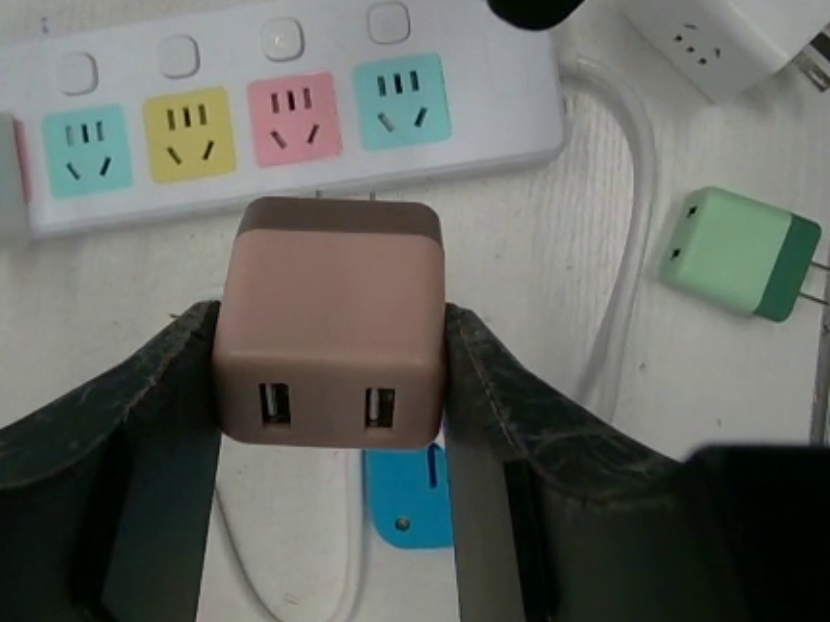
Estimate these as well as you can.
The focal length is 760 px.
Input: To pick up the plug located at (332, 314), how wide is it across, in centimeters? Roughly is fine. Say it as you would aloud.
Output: Four centimetres.
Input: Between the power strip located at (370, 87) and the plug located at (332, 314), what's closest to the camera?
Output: The plug.
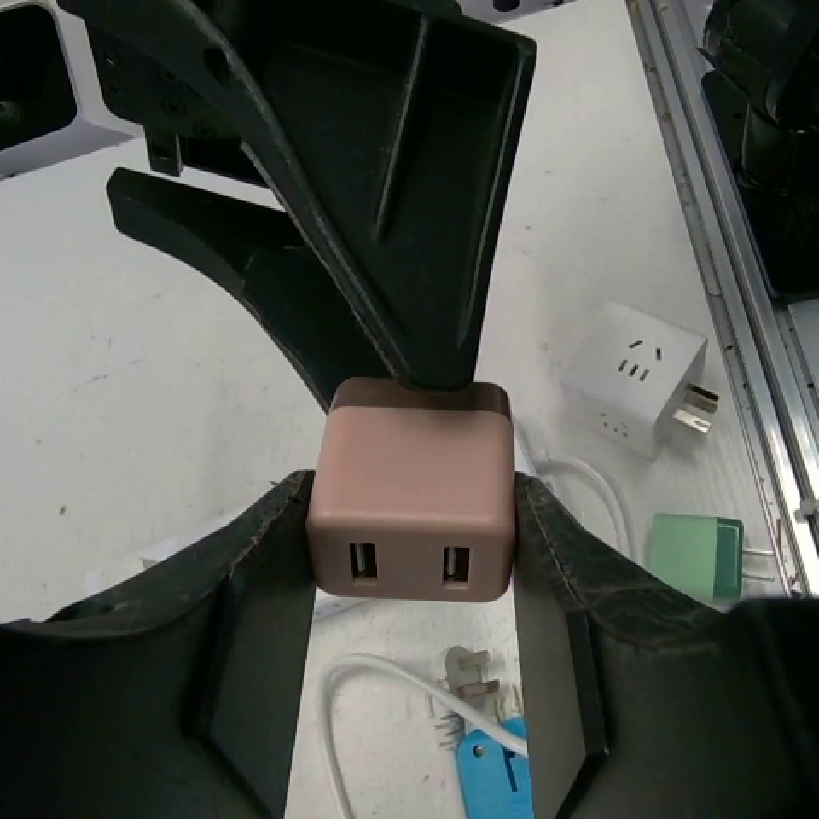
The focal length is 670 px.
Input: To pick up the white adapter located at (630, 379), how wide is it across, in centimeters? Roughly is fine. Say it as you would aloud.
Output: Eight centimetres.
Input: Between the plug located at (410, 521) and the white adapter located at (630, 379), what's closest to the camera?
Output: The plug.
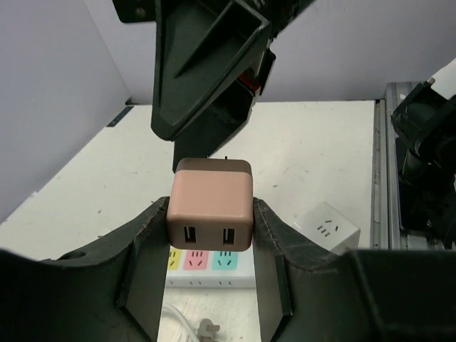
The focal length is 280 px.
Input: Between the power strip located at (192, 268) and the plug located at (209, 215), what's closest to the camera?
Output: The plug.
